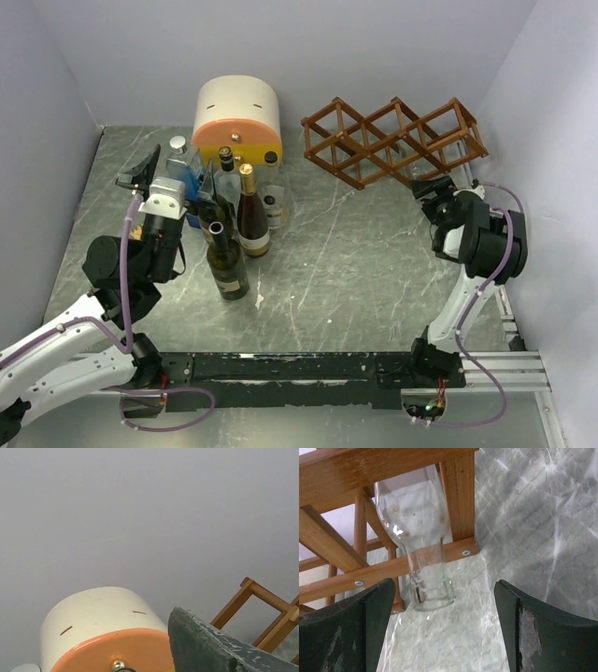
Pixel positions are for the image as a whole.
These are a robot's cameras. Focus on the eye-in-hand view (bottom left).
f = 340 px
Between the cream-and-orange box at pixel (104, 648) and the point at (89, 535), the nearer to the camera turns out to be the cream-and-orange box at pixel (104, 648).
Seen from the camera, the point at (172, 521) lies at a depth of 26.5 inches.
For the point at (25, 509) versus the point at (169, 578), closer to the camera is the point at (25, 509).
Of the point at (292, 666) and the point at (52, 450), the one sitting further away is the point at (52, 450).
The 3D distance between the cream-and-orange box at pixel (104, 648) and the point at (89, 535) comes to 10.1 inches.
